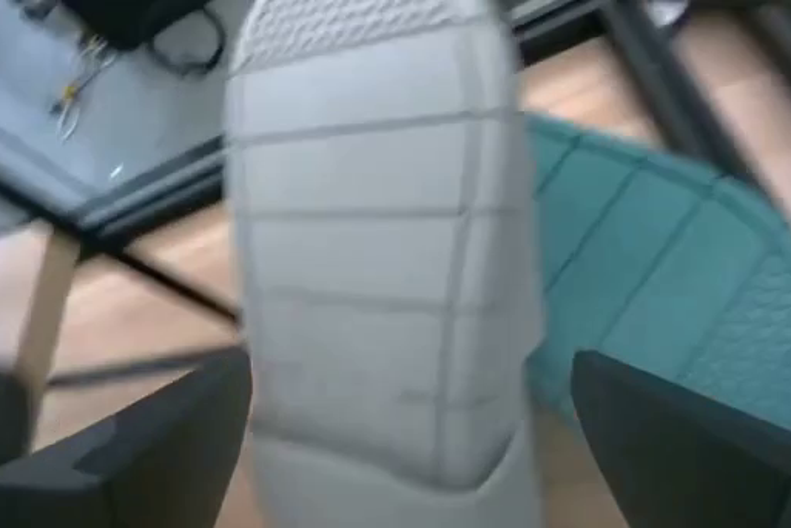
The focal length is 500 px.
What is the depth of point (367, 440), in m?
0.155
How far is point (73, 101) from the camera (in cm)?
230.3
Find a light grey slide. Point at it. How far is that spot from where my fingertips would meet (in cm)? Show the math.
Where the fingertips would meet: pixel (423, 367), depth: about 10.9 cm
Light grey slide: pixel (381, 179), depth: about 14.8 cm
Ahead = object depth - fingertip depth = 14.8 - 10.9 = 3.9 cm
Right of the fingertips: about -0.9 cm
Down from the fingertips: about -4.9 cm
Straight-line distance = sqrt(ahead^2 + right^2 + down^2) = sqrt(3.9^2 + (-0.9)^2 + (-4.9)^2) = 6.3 cm
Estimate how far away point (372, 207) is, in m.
0.150
